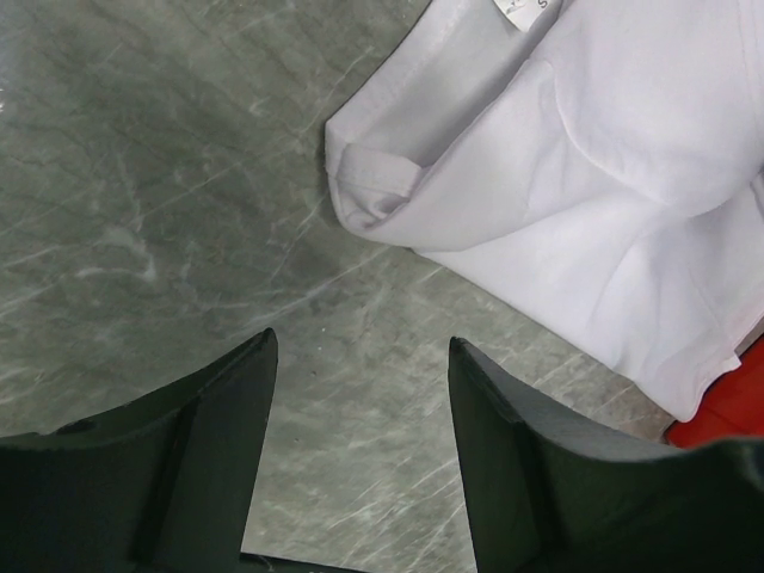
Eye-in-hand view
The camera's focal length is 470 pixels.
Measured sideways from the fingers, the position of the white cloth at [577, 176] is 10.4 centimetres right.
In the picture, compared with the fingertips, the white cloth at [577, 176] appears higher.
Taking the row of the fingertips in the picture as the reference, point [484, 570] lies below it.
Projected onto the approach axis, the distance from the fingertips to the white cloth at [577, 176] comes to 11.3 centimetres.
